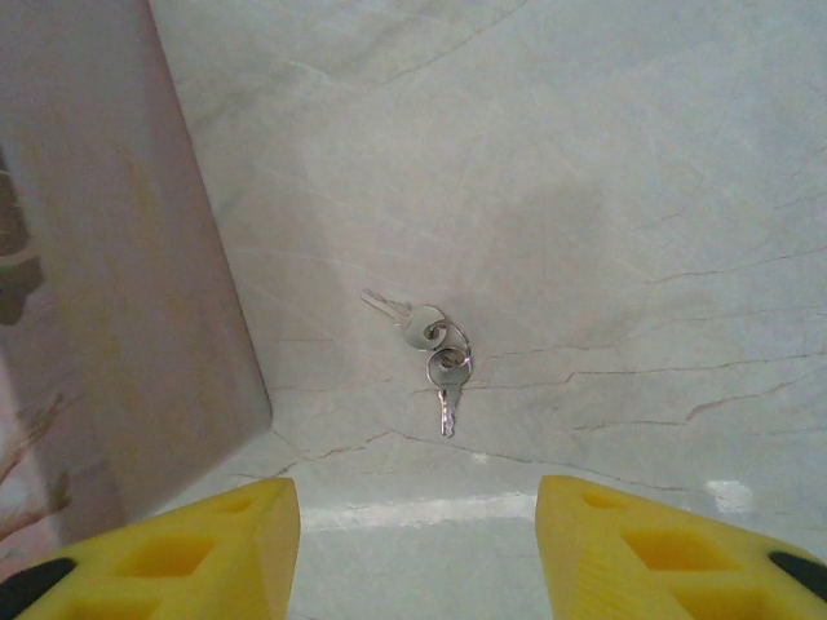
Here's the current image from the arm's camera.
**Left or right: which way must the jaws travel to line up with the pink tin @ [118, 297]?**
left

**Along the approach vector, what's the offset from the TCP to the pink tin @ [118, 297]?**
approx. 4.8 centimetres

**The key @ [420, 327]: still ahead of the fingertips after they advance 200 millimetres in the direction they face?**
no

